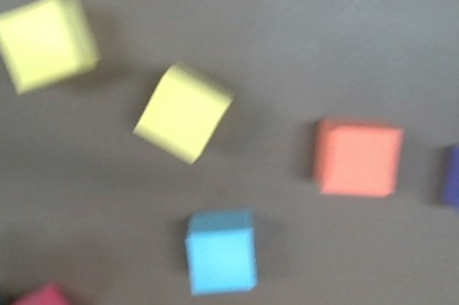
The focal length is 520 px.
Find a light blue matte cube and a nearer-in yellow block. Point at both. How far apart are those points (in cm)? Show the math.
Light blue matte cube: at (219, 240), depth: about 49.0 cm
Nearer-in yellow block: at (44, 37), depth: about 44.6 cm
Difference across the image: about 23.6 cm
Depth difference = 49.0 - 44.6 = 4.4 cm
Distance = sqrt(difference across the image^2 + depth difference^2) = sqrt(23.6^2 + 4.4^2) = 24.0 cm
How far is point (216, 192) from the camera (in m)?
0.541
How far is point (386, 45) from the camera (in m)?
0.497
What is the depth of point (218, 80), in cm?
51.2
